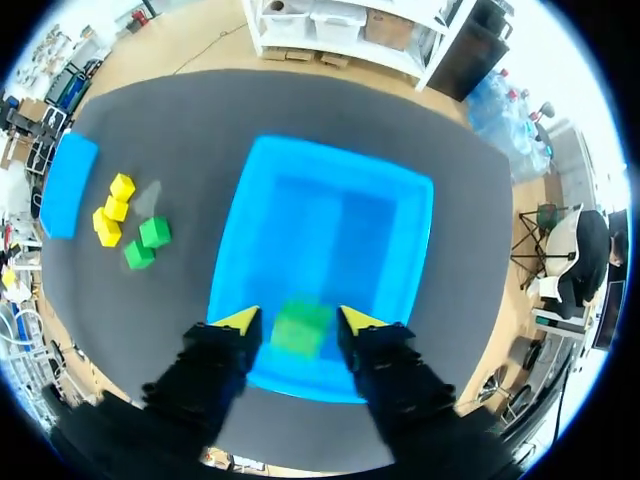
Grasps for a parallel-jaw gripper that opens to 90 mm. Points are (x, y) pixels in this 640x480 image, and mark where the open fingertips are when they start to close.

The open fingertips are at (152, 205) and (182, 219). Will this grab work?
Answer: No

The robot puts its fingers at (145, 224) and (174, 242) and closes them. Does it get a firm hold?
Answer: Yes

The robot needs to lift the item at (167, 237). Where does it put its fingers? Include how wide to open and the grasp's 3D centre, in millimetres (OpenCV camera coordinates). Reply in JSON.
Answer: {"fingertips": [[145, 219], [176, 246]], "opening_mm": 76, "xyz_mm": [-200, -2, 235]}

